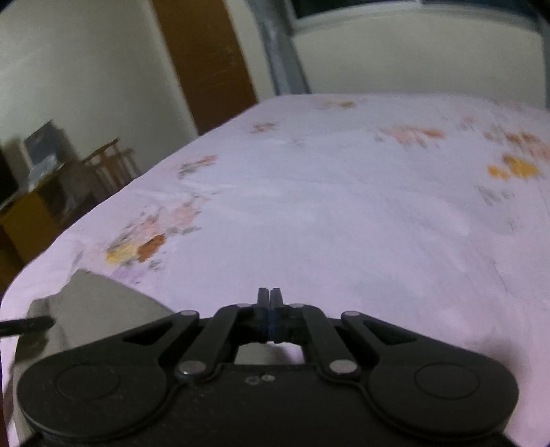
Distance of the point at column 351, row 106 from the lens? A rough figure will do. 70 centimeters
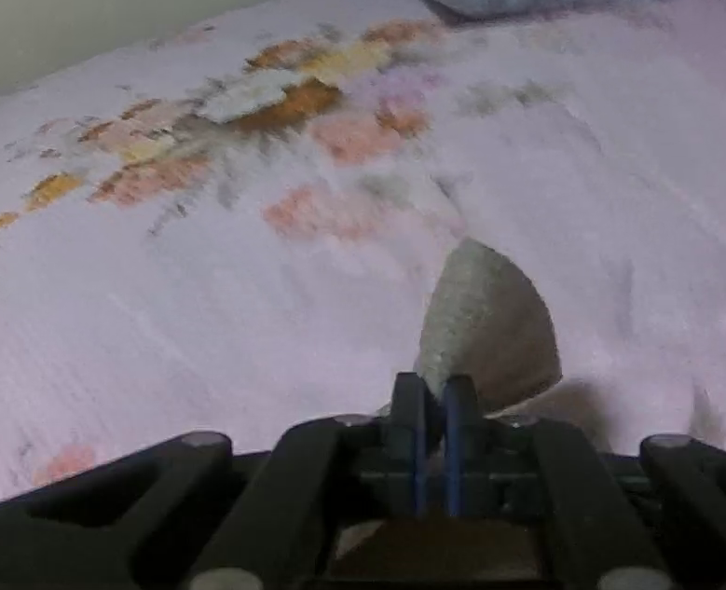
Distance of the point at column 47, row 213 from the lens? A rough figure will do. 62 centimeters
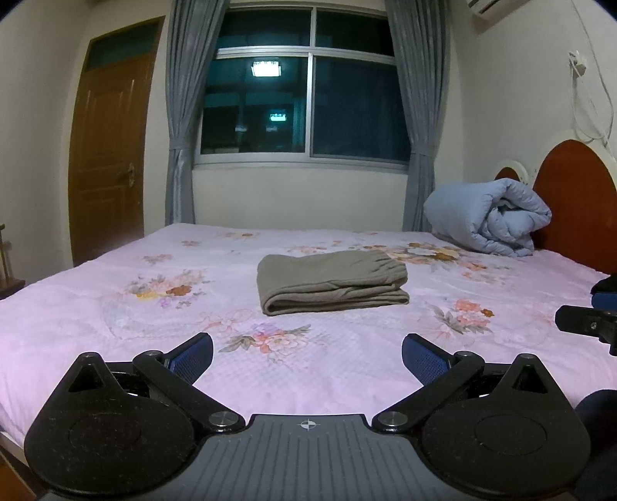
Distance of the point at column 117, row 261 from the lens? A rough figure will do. 76 centimeters
